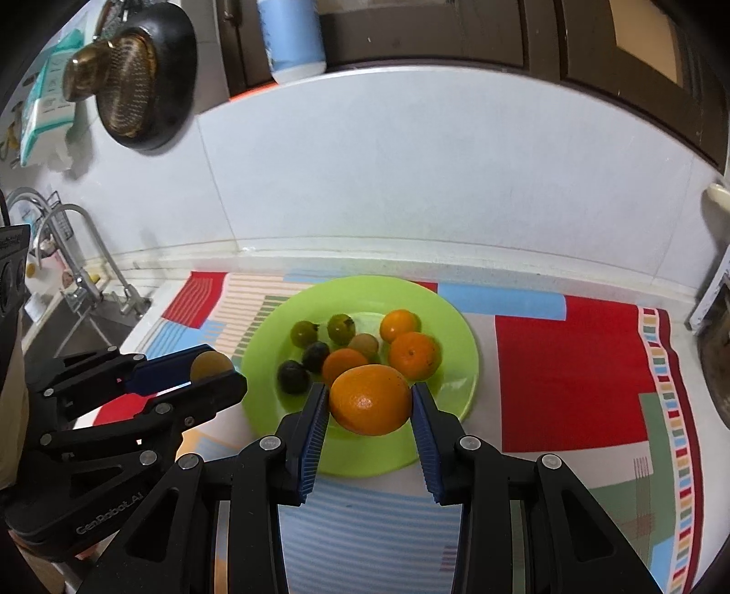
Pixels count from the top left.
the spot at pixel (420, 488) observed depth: 7 inches
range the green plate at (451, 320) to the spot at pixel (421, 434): 7 inches
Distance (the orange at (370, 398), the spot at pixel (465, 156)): 9 inches
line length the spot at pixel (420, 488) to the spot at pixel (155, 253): 21 inches
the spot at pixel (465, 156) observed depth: 9 inches
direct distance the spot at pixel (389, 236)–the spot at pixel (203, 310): 10 inches
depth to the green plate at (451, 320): 10 inches
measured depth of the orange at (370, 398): 4 inches
